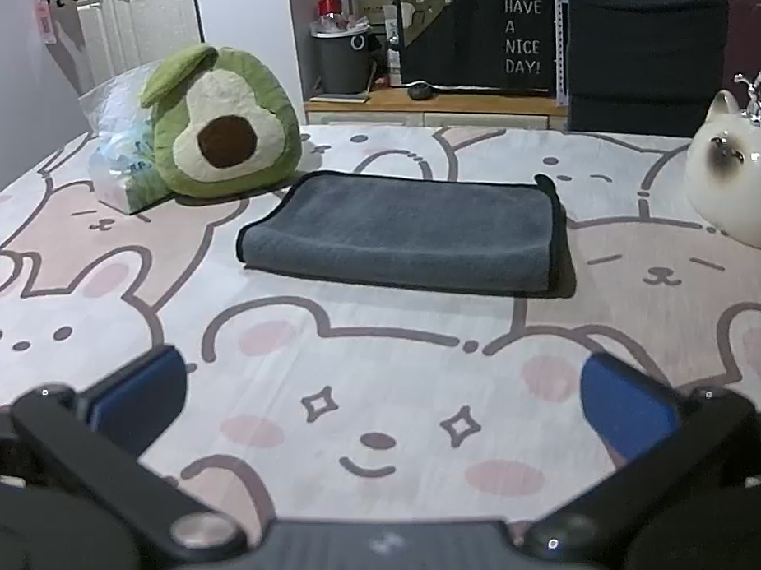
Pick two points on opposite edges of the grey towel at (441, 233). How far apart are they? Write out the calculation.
Real size ≈ 30.0 cm
Edges: (244, 229), (560, 236)
Size in pixels = sqrt((560 - 244)^2 + (236 - 229)^2) = 316 px
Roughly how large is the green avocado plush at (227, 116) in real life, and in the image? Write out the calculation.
Real size ≈ 17.0 cm
Edges: (153, 134), (289, 103)
Size in pixels = sqrt((289 - 153)^2 + (134 - 103)^2) = 139 px
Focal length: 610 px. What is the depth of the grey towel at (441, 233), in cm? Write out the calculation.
Distance = focal length * real size / size in pixels = 610 * 30.0 / 316 = 57.9 cm
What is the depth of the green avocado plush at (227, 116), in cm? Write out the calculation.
Distance = focal length * real size / size in pixels = 610 * 17.0 / 139 = 74.6 cm
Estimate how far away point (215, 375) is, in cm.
45.5
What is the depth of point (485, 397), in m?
0.415
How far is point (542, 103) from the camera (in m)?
2.277
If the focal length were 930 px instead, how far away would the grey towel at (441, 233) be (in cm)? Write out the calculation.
Distance = focal length * real size / size in pixels = 930 * 30.0 / 316 = 88.3 cm
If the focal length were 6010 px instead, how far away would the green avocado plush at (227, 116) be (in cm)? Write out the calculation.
Distance = focal length * real size / size in pixels = 6010 * 17.0 / 139 = 735.0 cm
